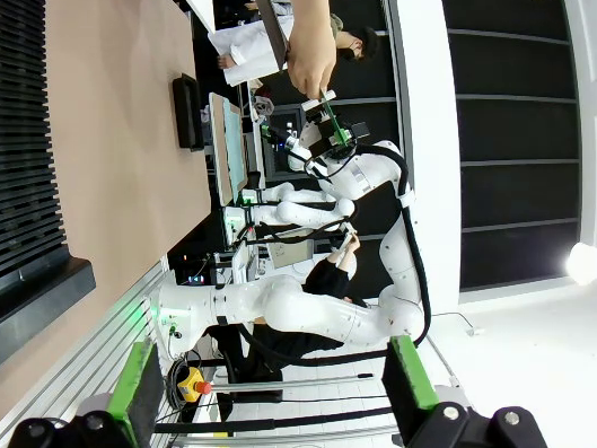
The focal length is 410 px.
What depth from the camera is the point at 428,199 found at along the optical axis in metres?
4.959

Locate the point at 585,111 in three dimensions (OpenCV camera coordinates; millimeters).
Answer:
(4141, -1631, 4715)

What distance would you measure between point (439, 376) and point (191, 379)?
139.10 inches

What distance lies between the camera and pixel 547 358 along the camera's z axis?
12.419ft

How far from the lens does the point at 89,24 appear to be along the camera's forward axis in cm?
46.0

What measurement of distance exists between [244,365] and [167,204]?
1883mm

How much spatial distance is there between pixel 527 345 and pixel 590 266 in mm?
1899

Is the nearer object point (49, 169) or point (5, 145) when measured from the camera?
point (5, 145)

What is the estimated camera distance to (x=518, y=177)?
5.108 metres

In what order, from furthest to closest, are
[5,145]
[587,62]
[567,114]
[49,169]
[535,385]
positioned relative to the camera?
[567,114] > [587,62] > [535,385] > [49,169] > [5,145]

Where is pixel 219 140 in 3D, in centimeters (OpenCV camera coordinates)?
(-41.4, -44.3, 210.3)

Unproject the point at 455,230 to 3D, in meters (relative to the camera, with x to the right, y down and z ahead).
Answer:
(2.043, 0.081, 5.063)

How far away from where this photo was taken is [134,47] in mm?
633

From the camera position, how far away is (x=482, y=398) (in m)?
3.412

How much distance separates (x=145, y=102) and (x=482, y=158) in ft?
17.005

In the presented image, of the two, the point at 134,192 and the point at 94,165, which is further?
the point at 134,192

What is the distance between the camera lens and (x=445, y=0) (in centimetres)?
450.8

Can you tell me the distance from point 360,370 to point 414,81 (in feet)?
11.108

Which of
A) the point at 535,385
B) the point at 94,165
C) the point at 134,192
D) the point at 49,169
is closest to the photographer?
the point at 49,169

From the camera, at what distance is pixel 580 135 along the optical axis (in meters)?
4.925

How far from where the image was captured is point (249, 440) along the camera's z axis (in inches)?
38.30

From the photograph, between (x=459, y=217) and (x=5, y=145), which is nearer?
(x=5, y=145)

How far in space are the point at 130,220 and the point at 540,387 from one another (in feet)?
13.712
